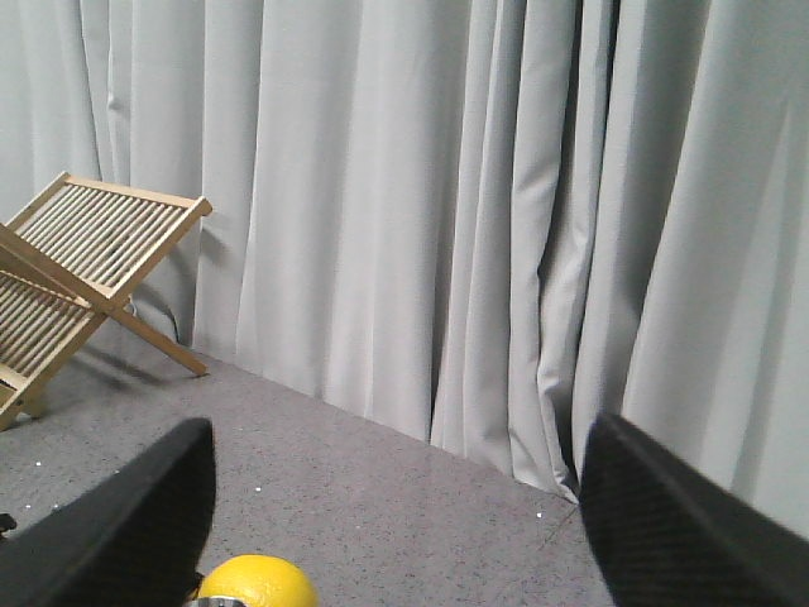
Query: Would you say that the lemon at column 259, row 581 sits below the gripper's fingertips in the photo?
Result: yes
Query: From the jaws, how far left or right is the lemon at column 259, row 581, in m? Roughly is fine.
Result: left by 0.10
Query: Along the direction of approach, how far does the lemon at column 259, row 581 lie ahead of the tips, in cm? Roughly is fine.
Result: 23
